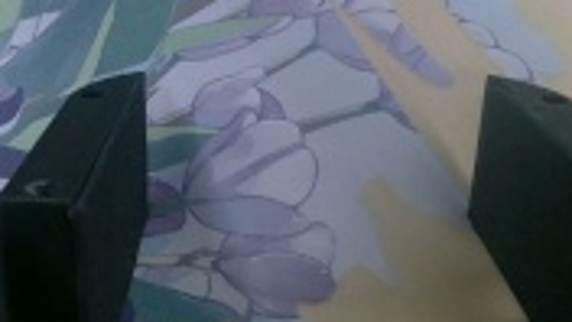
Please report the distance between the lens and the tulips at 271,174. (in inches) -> approx. 4.4 in
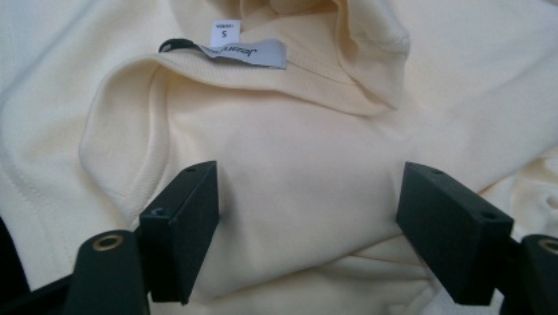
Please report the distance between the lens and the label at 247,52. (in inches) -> approx. 4.1 in
